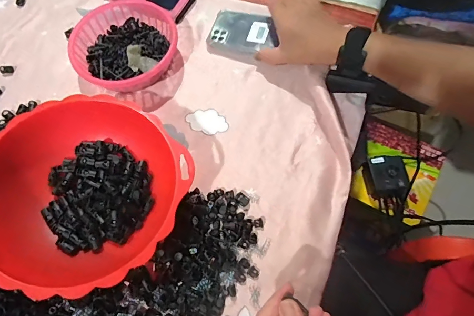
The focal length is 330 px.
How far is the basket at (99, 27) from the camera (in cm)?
54.9
